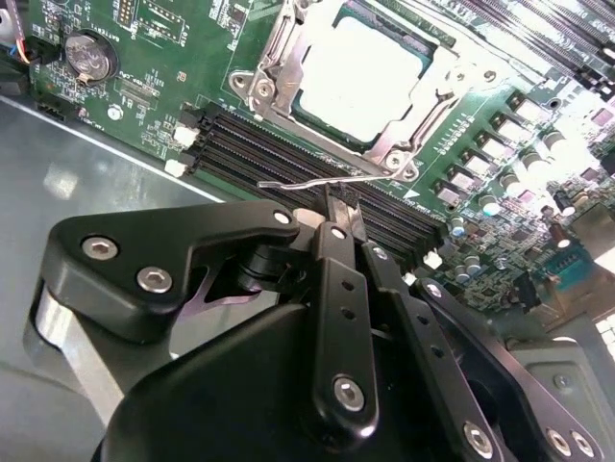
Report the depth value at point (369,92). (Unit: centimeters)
Roughly 16.2 cm
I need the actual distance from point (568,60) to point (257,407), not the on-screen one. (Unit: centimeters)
Roughly 17.1 cm
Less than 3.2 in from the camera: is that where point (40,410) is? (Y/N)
N
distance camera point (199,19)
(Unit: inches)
Roughly 6.3 in
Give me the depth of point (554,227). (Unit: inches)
Roughly 7.8 in
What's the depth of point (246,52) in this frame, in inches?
Roughly 6.5 in
